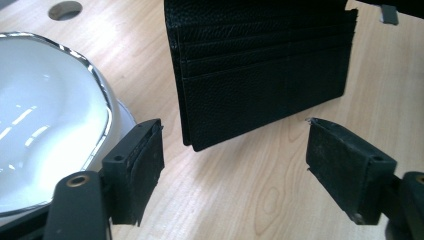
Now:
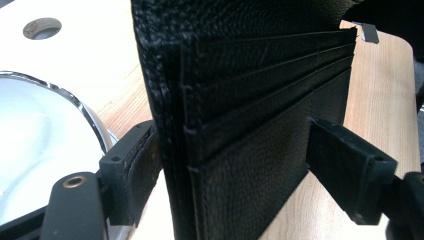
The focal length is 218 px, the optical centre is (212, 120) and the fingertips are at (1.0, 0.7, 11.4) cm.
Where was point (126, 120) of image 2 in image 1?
[136, 93]
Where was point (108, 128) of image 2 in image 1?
[119, 99]
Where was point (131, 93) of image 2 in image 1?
[142, 69]
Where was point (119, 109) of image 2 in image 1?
[130, 83]
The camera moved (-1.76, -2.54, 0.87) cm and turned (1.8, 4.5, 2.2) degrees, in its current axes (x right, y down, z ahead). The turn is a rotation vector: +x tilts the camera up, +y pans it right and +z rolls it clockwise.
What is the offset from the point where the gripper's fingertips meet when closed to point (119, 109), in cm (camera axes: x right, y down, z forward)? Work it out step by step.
Same point in image 1: (130, 83)
Lens distortion: small
Without the rotation = (130, 83) rotated by (-1.8, -4.5, -2.2) degrees = (109, 92)
Disparity in y = 92 − 109 = -17 px
Pixels from centre = 92 − 120 = -28 px
Depth = (focal length × move down − pixels from centre × move ahead) ÷ disparity = (218 × (-2.54) − (-28) × 0.87) ÷ (-17) = (-553.72 − (-24.36)) ÷ (-17) = -529.36 ÷ (-17) = 31.1 cm
Right of the camera = (x − centre x) × depth ÷ focal length = (119 − 212) × 31.1 ÷ 218 = -13.3 cm
Down from the camera = (y − centre y) × depth ÷ focal length = (109 − 120) × 31.1 ÷ 218 = -1.6 cm
From the fingertips = (right, down, depth) − fingertips = (-13.3, -1.6, 31.1) − (1.0, 0.7, 11.4) = (-14.3, -2.3, 19.7) cm
Is that point where the fingertips would close? no
